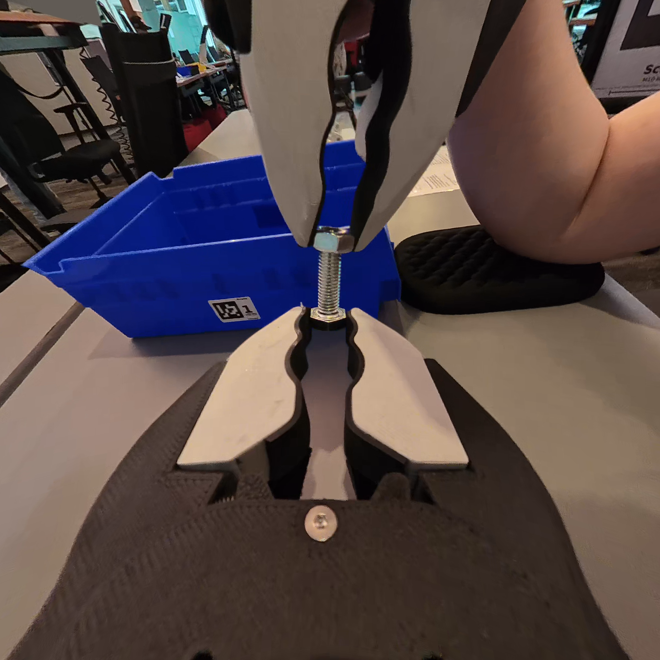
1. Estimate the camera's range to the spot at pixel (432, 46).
8.2 cm
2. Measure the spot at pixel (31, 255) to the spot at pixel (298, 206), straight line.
332.4 cm
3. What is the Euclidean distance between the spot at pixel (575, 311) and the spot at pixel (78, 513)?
40.7 cm
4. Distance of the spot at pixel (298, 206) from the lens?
9.7 cm
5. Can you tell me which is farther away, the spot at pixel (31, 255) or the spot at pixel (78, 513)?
The spot at pixel (31, 255)
